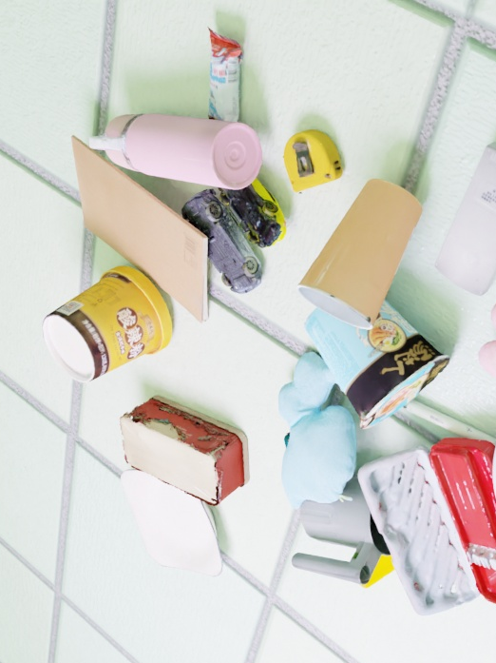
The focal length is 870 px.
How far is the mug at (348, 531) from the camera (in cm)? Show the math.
Edges: (327, 503), (365, 587)
Actual size ~ 10.2 cm
Size in pixels = sqrt((365 - 327)**2 + (587 - 503)**2) = 92 px
Distance from the camera = focal length * actual size / size in pixels = 870 * 10.2 / 92 = 96.5 cm
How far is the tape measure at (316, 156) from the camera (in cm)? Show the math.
Edges: (302, 131), (320, 185)
Actual size ~ 5.6 cm
Size in pixels = sqrt((320 - 302)**2 + (185 - 131)**2) = 57 px
Distance from the camera = focal length * actual size / size in pixels = 870 * 5.6 / 57 = 85.5 cm
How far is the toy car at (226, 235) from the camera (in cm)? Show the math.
Edges: (197, 193), (254, 289)
Actual size ~ 12.2 cm
Size in pixels = sqrt((254 - 197)**2 + (289 - 193)**2) = 112 px
Distance from the camera = focal length * actual size / size in pixels = 870 * 12.2 / 112 = 94.8 cm
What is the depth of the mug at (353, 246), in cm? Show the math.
Edges: (404, 190), (329, 314)
Actual size ~ 13.3 cm
Size in pixels = sqrt((404 - 329)**2 + (314 - 190)**2) = 145 px
Distance from the camera = focal length * actual size / size in pixels = 870 * 13.3 / 145 = 79.8 cm
